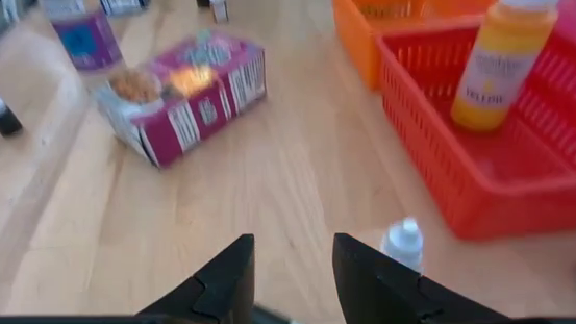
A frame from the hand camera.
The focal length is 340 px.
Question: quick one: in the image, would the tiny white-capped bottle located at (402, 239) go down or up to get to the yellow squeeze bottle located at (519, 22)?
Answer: up

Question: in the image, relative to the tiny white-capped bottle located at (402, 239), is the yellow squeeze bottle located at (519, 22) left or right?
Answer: right

